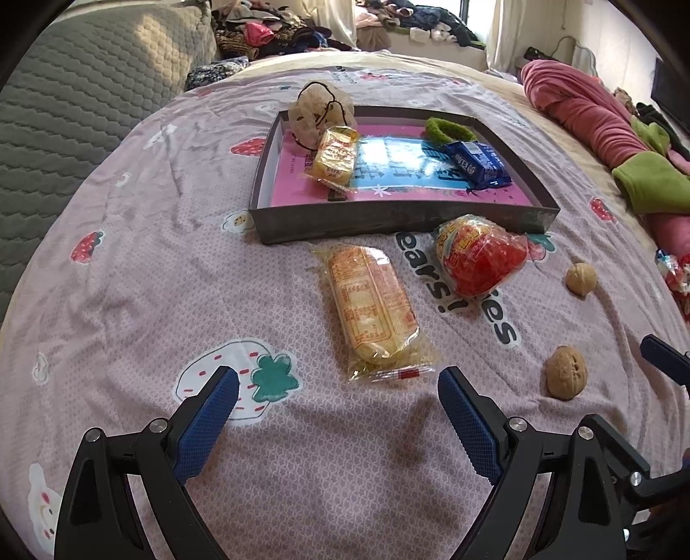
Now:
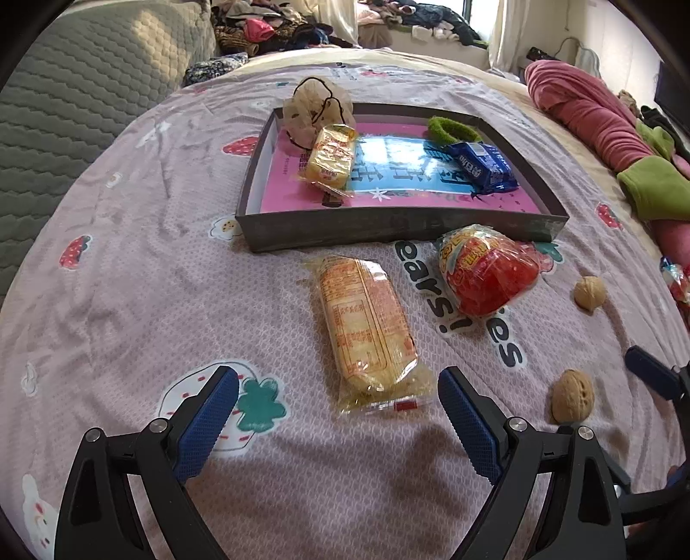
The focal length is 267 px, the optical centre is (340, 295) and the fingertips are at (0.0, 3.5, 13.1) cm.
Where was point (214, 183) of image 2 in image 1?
[224, 181]
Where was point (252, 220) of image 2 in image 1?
[264, 213]
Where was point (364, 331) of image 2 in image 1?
[370, 306]
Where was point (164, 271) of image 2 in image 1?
[179, 261]
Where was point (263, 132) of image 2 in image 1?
[270, 133]
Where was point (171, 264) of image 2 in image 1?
[187, 254]
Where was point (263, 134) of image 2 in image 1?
[270, 136]
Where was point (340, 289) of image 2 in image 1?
[347, 272]
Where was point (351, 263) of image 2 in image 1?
[356, 249]
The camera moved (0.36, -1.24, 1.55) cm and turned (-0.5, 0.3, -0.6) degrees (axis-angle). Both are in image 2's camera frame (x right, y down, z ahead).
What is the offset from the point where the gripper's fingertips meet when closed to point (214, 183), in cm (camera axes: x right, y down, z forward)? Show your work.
Match in image 1: (224, 181)
Lens distortion: too large to triangulate
Depth ~ 24.0 cm
Right of the camera ~ -13.3 cm
Down from the camera ~ -11.8 cm
From the fingertips = (right, down, depth) - fingertips = (-13.3, -11.8, 24.0) - (0.0, 3.5, 13.1) = (-13.3, -15.3, 10.9) cm
Between the fingers? no
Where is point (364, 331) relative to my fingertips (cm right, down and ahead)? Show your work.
Match in image 1: (370, 306)
Lens distortion: small
Corrected for the turn = (370, 306) rotated by (0.5, -0.3, 0.6) degrees = (368, 304)
Disparity in y = 304 - 331 = -27 px
Pixels from centre = 304 - 295 = 9 px
Depth = (focal length * move down - pixels from centre * move ahead) / disparity = (267 * (-1.24) - 9 * 1.55) / (-27) = (-331.08 - 13.95) / (-27) = -345.03 / (-27) = 12.8 cm
Right of the camera = (x - centre x) * depth / focal length = (364 - 340) * 12.8 / 267 = 1.2 cm
Down from the camera = (y - centre y) * depth / focal length = (331 - 295) * 12.8 / 267 = 1.7 cm
From the fingertips = (right, down, depth) - fingertips = (1.2, 1.7, 12.8) - (0.0, 3.5, 13.1) = (1.2, -1.8, -0.3) cm
Between the fingers? maybe
